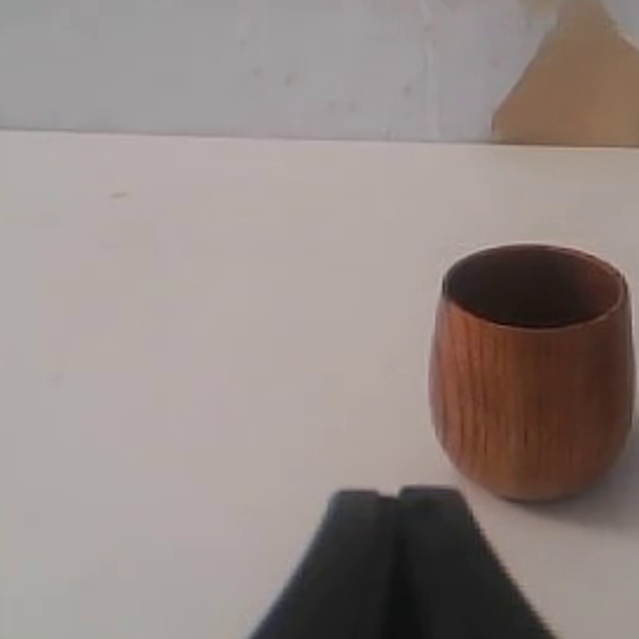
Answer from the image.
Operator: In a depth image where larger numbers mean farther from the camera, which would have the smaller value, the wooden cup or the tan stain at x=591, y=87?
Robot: The wooden cup
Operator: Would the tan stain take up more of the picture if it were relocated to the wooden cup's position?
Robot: Yes
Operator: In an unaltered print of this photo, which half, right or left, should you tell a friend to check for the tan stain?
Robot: Right
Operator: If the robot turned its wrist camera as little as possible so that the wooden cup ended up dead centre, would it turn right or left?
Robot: Right
